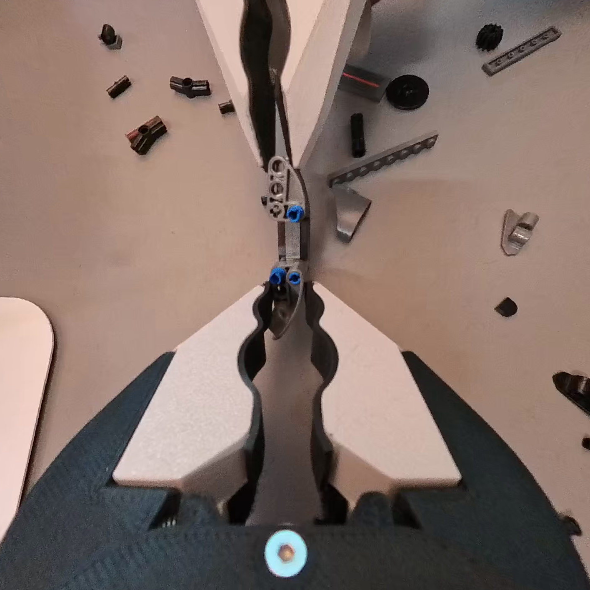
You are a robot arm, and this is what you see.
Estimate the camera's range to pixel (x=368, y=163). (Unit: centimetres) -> 18.8
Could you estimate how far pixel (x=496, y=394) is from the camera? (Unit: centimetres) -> 15.4
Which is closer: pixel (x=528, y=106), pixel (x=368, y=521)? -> pixel (x=368, y=521)
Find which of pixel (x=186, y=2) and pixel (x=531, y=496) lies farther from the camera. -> pixel (x=186, y=2)
